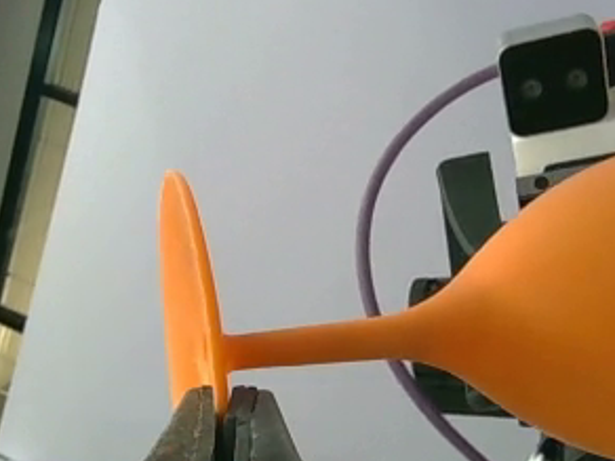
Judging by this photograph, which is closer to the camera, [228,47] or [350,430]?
[228,47]

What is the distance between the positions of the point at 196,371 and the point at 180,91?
0.654 metres

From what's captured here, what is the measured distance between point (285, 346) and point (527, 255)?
5.0 cm

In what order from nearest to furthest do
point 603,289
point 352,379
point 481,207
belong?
point 603,289
point 481,207
point 352,379

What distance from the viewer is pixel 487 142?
2.380 feet

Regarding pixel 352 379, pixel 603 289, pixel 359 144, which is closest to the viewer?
pixel 603 289

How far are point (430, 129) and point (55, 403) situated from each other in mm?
521

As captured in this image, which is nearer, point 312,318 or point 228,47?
point 228,47

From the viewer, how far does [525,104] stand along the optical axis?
0.361m

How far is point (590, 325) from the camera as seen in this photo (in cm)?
15.4

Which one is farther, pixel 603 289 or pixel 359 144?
pixel 359 144

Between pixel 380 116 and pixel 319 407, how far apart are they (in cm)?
29.6

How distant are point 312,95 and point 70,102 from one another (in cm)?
204.3

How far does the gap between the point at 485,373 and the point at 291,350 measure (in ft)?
0.129

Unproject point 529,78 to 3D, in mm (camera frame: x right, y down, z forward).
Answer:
(93, -63, 357)

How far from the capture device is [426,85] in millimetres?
731

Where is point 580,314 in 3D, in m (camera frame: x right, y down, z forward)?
(0.050, 0.016, 0.154)

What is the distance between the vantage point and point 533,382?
160 millimetres

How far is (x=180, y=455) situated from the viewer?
0.337 feet

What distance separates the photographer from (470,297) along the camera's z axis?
16.3 centimetres

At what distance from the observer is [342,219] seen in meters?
0.783

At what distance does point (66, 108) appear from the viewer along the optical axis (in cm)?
264.0

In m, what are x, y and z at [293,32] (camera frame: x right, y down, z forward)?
(-0.013, -0.173, 0.743)
